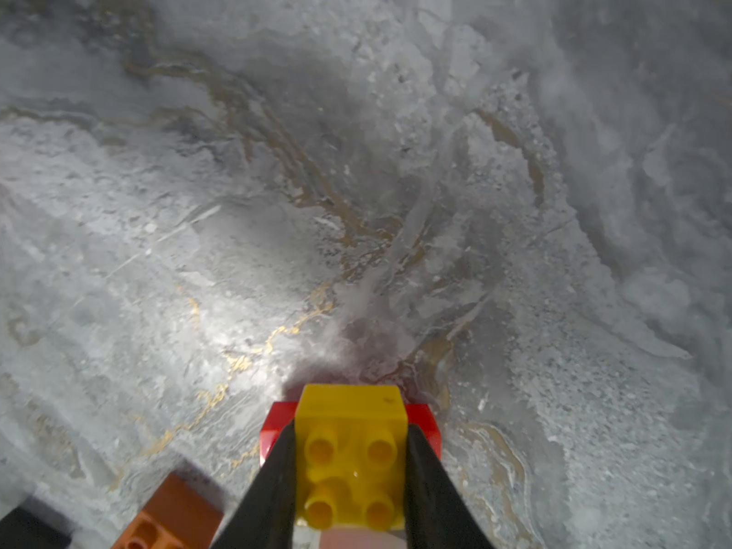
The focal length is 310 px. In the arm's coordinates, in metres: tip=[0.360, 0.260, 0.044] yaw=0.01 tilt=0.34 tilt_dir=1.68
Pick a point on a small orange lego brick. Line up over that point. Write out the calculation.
Small orange lego brick: at (176, 521)
Spot straight below the gripper: (356, 443)
Offset right in the image ≈ -0.075 m
Offset up in the image ≈ -0.051 m
Image right, in the arm's axes = (cos(yaw), sin(yaw)) = (cos(0.01), sin(0.01)) = (1.000, 0.010)
Image up, in the arm's axes = (-sin(yaw), cos(yaw)) = (-0.010, 1.000)
Move = offset right × image right + offset up × image up = -0.075 × (1.000, 0.010) + (-0.051) × (-0.010, 1.000) = (-0.074, -0.052) m
Target = tip + move = (0.360, 0.260) + (-0.074, -0.052) = (0.286, 0.208) m
Distance to move = √((-0.074)² + (-0.052)²) = 0.090 m
Lined up before moving (within 0.02 m)? 0.090 ≥ 0.02, so no
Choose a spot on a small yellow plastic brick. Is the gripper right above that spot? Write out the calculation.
Small yellow plastic brick: at (350, 420)
Spot straight below the gripper: (356, 443)
Offset right in the image ≈ -0.001 m
Offset up in the image ≈ 0.014 m
Image right, in the arm's axes = (cos(yaw), sin(yaw)) = (cos(0.01), sin(0.01)) = (1.000, 0.010)
Image up, in the arm's axes = (-sin(yaw), cos(yaw)) = (-0.010, 1.000)
Move = offset right × image right + offset up × image up = -0.001 × (1.000, 0.010) + 0.014 × (-0.010, 1.000) = (-0.001, 0.014) m
Target = tip + move = (0.360, 0.260) + (-0.001, 0.014) = (0.359, 0.274) m
Distance to move = √((-0.001)² + 0.014²) = 0.014 m
Lined up (within 0.02 m)? 0.014 < 0.02, so yes
